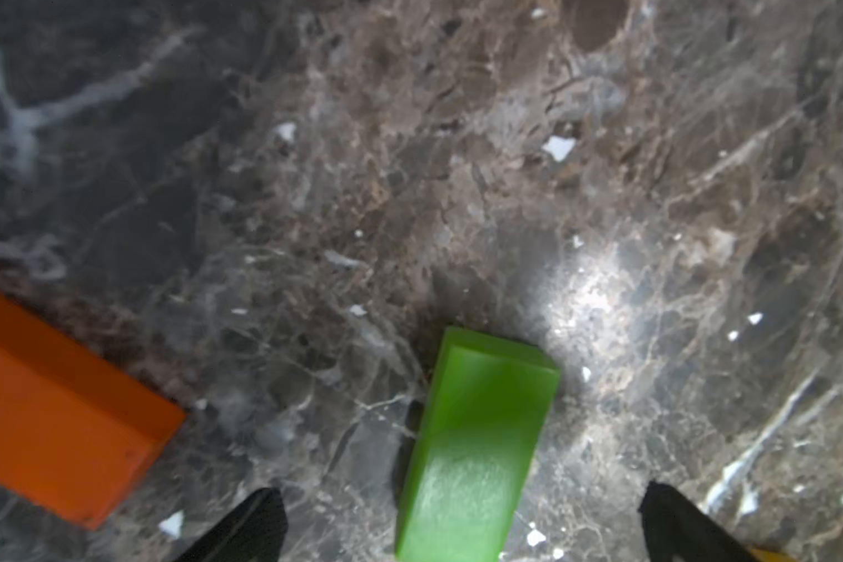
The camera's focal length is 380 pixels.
Operator: aim check on the green block at (479, 457), tolerance 2.1 cm
Write 1 for yes and 0 for no.
Robot: 1
Operator: how far forward along the gripper's axis is the green block at (479, 457) relative to the finger tips
Answer in cm. Tell me briefly.
Robot: About 0.6 cm, forward only.
